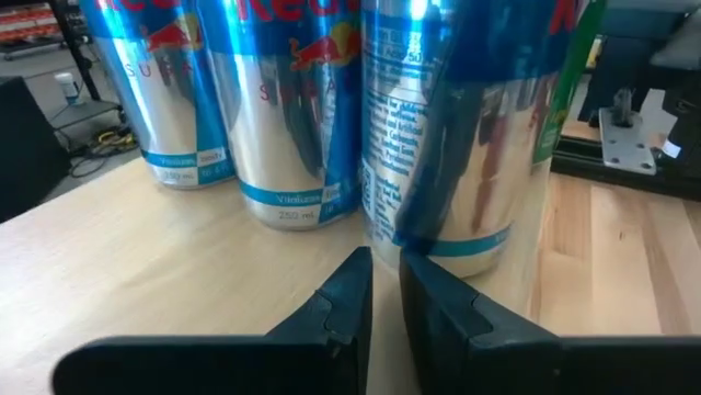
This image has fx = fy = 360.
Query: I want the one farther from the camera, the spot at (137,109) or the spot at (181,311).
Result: spot at (137,109)
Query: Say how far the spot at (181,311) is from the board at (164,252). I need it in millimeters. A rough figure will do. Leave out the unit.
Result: 31
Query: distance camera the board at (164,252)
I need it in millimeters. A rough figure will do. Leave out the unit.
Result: 128
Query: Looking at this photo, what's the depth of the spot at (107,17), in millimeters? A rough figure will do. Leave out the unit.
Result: 120
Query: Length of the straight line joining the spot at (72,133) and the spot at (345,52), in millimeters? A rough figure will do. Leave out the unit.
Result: 3060
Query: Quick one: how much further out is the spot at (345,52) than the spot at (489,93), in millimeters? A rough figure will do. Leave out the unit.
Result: 22
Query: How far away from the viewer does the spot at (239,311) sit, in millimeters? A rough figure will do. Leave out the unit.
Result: 107
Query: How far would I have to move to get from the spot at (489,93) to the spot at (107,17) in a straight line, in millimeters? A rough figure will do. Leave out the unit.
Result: 128
